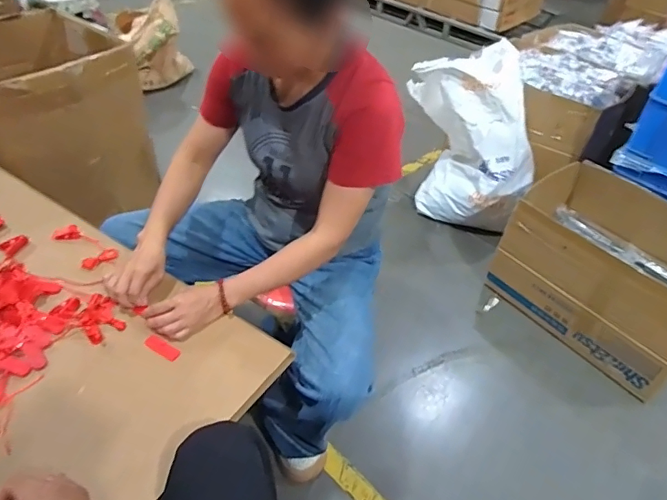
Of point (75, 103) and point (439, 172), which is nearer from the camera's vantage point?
point (75, 103)

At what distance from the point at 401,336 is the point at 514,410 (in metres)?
0.37

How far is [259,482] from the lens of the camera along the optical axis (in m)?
0.59

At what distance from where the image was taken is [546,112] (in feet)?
5.43

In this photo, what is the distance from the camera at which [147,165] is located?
4.363 feet

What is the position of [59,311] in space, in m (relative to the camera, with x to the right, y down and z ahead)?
(-0.438, 0.098, 0.803)

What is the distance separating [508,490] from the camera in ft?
3.64

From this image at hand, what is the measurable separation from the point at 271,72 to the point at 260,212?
13.28 inches

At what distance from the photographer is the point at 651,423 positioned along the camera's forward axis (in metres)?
1.11

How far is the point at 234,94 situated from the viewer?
33.43 inches

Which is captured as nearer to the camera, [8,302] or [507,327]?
[8,302]

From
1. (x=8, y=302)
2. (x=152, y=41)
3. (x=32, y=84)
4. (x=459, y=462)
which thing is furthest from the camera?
(x=152, y=41)

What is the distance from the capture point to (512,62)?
157.3 cm

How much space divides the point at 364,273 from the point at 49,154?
0.79m

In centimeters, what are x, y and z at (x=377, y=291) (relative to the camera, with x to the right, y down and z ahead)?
(13.9, 12.7, 151.9)

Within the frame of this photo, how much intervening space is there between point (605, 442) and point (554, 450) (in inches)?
4.49

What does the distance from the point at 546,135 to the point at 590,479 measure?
3.571ft

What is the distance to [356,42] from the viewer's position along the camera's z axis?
725 mm

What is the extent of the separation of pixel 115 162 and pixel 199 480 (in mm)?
928

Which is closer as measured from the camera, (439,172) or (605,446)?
(605,446)

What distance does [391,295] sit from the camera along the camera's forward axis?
1.52 m

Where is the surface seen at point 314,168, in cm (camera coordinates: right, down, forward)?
(-3.2, -13.8, 83.9)

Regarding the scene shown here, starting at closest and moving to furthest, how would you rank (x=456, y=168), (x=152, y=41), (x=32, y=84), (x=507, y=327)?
1. (x=32, y=84)
2. (x=507, y=327)
3. (x=456, y=168)
4. (x=152, y=41)
